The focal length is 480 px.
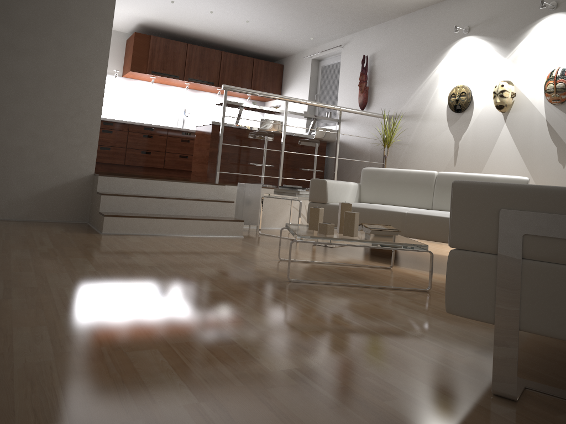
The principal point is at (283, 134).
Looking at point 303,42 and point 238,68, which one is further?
point 238,68

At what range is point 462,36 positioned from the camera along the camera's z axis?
17.7 feet

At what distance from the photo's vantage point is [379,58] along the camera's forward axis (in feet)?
21.6

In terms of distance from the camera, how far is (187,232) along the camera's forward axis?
13.4ft

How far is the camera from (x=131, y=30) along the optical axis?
804 centimetres

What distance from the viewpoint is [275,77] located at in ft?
29.0

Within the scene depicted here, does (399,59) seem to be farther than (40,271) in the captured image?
Yes

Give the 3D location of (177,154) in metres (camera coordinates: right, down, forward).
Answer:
(-1.72, 0.33, 7.88)

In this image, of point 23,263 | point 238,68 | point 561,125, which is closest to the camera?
point 23,263

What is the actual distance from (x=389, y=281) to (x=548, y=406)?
1.56 metres

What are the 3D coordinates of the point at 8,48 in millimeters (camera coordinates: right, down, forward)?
(-2359, -741, 4152)

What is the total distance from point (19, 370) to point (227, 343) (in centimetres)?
59

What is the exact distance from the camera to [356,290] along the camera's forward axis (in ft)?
8.21

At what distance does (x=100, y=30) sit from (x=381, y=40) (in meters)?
3.69

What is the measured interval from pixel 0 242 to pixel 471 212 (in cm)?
283

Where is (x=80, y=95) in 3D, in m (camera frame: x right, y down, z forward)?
(-1.85, -0.36, 4.42)

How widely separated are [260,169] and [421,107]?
2.33m

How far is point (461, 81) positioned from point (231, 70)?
4245 mm

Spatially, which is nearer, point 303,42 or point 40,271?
point 40,271

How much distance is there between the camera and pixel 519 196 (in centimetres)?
134

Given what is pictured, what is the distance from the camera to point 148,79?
26.8ft

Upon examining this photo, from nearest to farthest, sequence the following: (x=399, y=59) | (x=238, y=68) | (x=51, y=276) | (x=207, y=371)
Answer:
(x=207, y=371) < (x=51, y=276) < (x=399, y=59) < (x=238, y=68)

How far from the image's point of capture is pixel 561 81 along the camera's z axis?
4.27 metres
